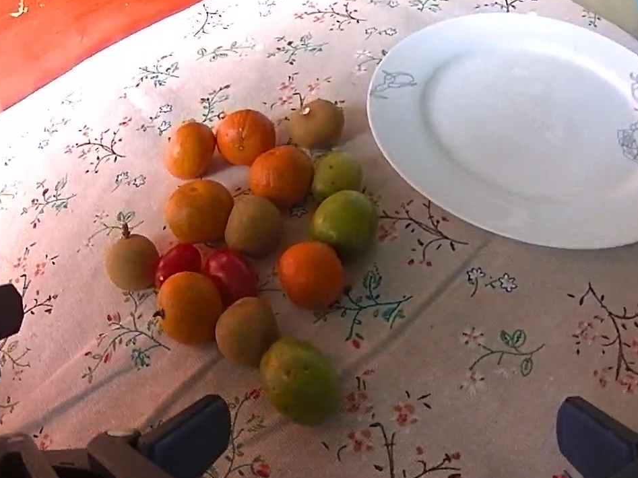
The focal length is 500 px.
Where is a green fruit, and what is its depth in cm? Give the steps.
Position in the image: (299, 379)
Endpoints: (267, 349), (332, 414)
Size in the image = sqrt((332 - 267)**2 + (414 - 349)**2) = 92 px
Real size ~ 3.5 cm
Depth = focal length * real size / size in the image = 500 * 3.5 / 92 = 19.0 cm
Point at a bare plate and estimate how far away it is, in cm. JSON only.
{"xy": [400, 99], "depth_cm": 27.9}
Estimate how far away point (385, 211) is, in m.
0.25
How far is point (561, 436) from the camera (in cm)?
12.6
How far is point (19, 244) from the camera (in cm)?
24.3
